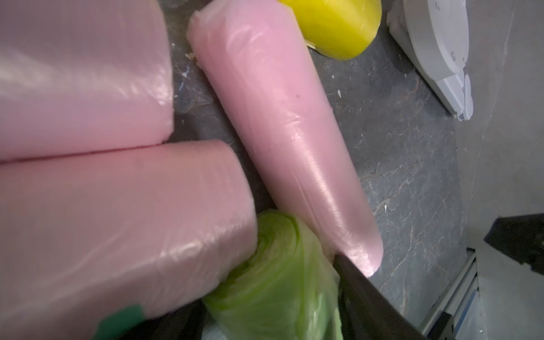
(1) how far is the hand from the lime green roll at x=282, y=282 at the finger tips
[centimetres] Round it. Number only.
Solution: 3
